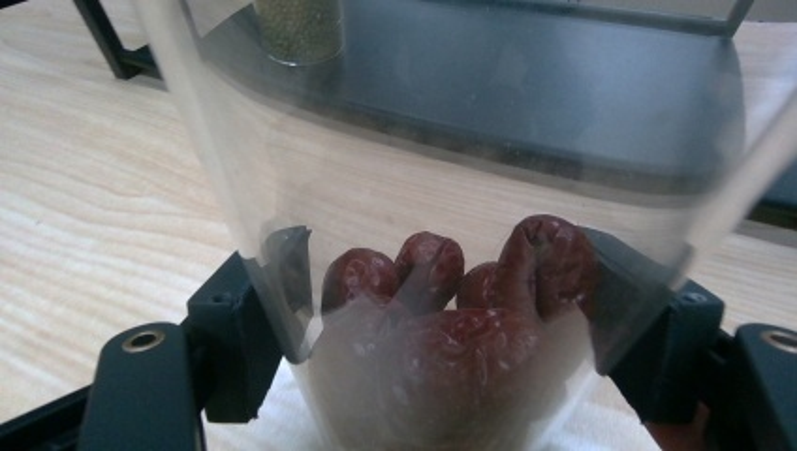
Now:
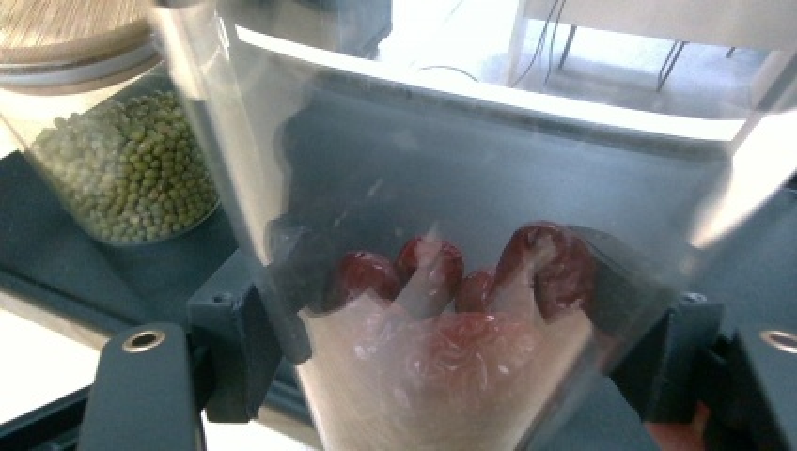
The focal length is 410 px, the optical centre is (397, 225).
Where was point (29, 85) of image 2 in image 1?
out of view
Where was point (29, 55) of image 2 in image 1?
out of view
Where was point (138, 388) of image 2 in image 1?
on the gripper
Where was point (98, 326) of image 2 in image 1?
[271, 100]
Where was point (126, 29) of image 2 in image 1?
out of view
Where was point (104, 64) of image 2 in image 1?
out of view
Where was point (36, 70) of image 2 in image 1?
out of view
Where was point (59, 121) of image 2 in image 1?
out of view
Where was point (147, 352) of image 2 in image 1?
on the gripper
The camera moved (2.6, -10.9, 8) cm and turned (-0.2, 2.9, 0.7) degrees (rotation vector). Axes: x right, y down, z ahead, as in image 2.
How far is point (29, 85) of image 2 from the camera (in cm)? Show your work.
In image 1: out of view, so can't triangulate
Depth by eye ≈ 12.2 cm
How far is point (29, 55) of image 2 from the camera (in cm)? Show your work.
In image 1: out of view, so can't triangulate
Depth by eye ≈ 11.6 cm
